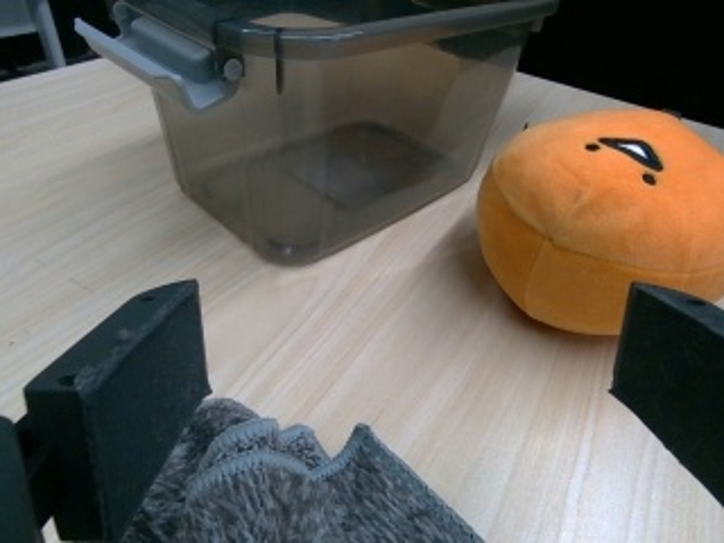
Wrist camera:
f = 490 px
dist point (35,71) to point (272,369)?
a. 389 cm
b. 214 cm
b.
point (202,211) vs point (35,71), which is further away
a. point (202,211)
b. point (35,71)
b.
Please compare point (612,320) and point (460,116) and say which is nearer to the camera.
a. point (460,116)
b. point (612,320)
b.
Find the distance between point (238,164) and the camera.
a. 25 cm
b. 44 cm
a.
